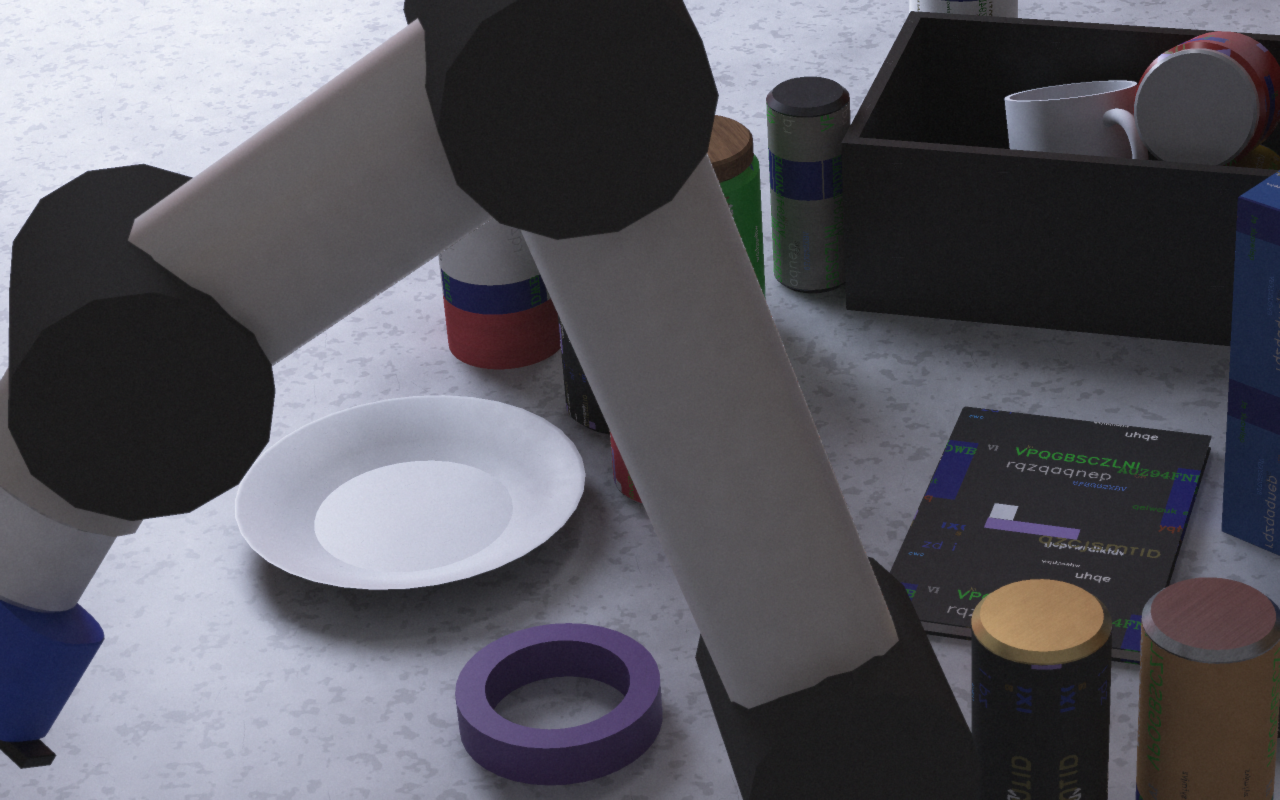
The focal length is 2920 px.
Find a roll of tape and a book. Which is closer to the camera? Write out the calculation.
Roll of tape: at (563, 746), depth ≈ 147.4 cm
Book: at (1051, 516), depth ≈ 164.7 cm
Comparison: 147.4 < 164.7
Closer: roll of tape
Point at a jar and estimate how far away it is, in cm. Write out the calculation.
Position in the image: (1208, 100)
Edges: (1207, 33), (1207, 164)
Span in pixels = 164 - 33 = 131 px
Real span ≈ 8.3 cm
Distance from the camera = focal length × real span / span in pixels = 2920 × 8.3 / 131 = 185.0 cm
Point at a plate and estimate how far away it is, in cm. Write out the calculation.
Position in the image: (410, 492)
Edges: (235, 514), (584, 470)
Span in pixels = √((584 - 235)² + (514 - 470)²) = 352 px
Real span ≈ 20.3 cm
Distance from the camera = focal length × real span / span in pixels = 2920 × 20.3 / 352 = 168.4 cm
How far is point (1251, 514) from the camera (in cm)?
161.7
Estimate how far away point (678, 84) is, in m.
1.057
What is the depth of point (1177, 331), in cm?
181.5
